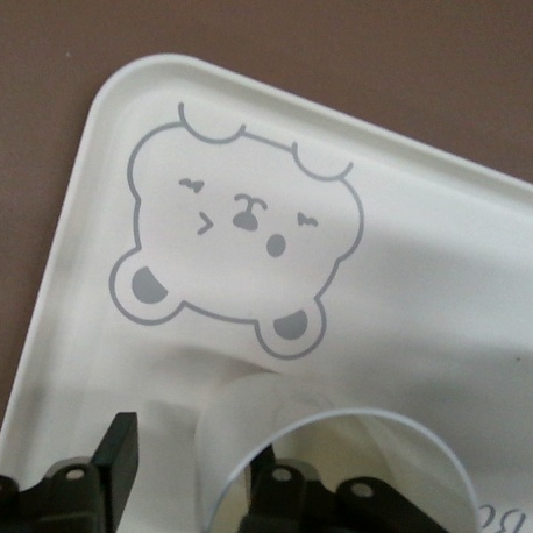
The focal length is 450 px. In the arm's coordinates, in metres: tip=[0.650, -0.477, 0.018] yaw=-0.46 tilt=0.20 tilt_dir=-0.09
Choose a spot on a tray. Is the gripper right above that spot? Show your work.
Tray: at (249, 229)
Spot straight below the gripper: (189, 454)
Offset right in the picture ≈ 0.029 m
Offset up in the picture ≈ 0.084 m
Picture right, in the arm's axes = (cos(yaw), sin(yaw)) = (cos(-0.46), sin(-0.46)) = (0.896, -0.444)
Picture up, in the arm's axes = (-sin(yaw), cos(yaw)) = (0.444, 0.896)
Move = offset right × picture right + offset up × picture up = 0.029 × (0.896, -0.444) + 0.084 × (0.444, 0.896) = (0.063, 0.062) m
Target = tip + move = (0.650, -0.477) + (0.063, 0.062) = (0.713, -0.415) m
Distance to move = √(0.063² + 0.062²) = 0.088 m
Lined up (within 0.02 m)? 0.088 ≥ 0.02, so no
